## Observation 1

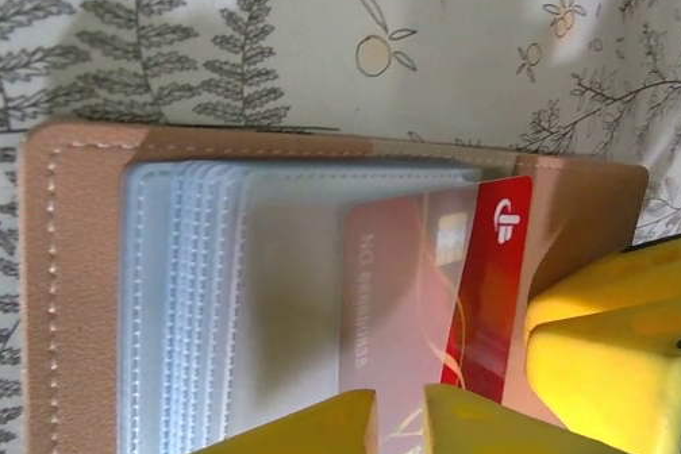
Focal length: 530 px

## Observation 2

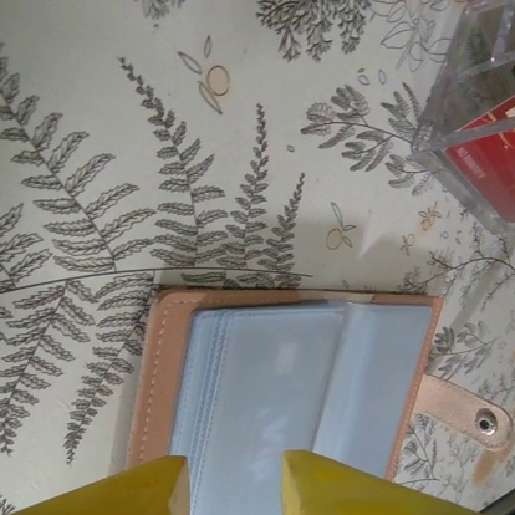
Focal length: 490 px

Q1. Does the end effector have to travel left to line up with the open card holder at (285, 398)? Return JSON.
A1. {"answer": false}

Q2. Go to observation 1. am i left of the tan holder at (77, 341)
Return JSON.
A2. {"answer": false}

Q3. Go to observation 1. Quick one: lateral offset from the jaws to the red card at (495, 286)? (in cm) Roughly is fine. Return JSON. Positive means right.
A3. {"right_cm": 2}

